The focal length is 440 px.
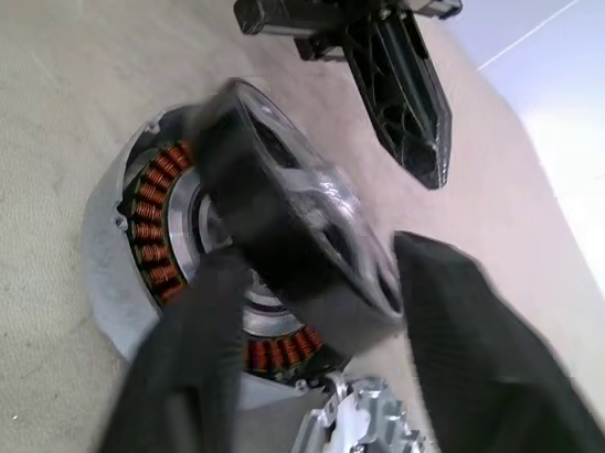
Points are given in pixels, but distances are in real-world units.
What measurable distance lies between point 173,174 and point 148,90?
8.1 centimetres

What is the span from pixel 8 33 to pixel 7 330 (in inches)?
4.34

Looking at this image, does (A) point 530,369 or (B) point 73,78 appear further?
(B) point 73,78

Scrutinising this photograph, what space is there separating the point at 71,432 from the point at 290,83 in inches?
8.82

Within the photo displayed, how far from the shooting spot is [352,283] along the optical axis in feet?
0.30

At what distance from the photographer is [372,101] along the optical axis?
0.18 meters

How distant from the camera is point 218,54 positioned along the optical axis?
9.20 inches

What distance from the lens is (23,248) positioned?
0.12 meters

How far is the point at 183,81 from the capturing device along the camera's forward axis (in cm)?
20.4

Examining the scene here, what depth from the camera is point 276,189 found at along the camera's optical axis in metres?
0.09

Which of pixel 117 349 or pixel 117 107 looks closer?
pixel 117 349

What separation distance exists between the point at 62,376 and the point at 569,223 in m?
0.75

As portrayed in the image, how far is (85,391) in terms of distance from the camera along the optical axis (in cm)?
11.5

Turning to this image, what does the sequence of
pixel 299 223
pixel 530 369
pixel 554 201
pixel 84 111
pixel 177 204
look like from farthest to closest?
pixel 554 201 → pixel 84 111 → pixel 177 204 → pixel 299 223 → pixel 530 369

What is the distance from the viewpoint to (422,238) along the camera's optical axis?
9.0 cm

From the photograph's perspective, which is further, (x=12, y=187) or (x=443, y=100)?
(x=443, y=100)

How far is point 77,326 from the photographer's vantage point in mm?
121

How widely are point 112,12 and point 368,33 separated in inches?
4.61

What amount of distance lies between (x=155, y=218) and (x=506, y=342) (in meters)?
0.09

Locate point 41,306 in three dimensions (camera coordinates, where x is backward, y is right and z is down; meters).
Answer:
(-0.117, -0.073, 0.022)

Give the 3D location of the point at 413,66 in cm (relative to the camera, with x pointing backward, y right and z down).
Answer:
(-16.9, 4.3, -6.2)

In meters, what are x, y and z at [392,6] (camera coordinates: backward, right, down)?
(-0.167, 0.035, -0.086)

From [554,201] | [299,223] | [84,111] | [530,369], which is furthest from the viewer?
[554,201]
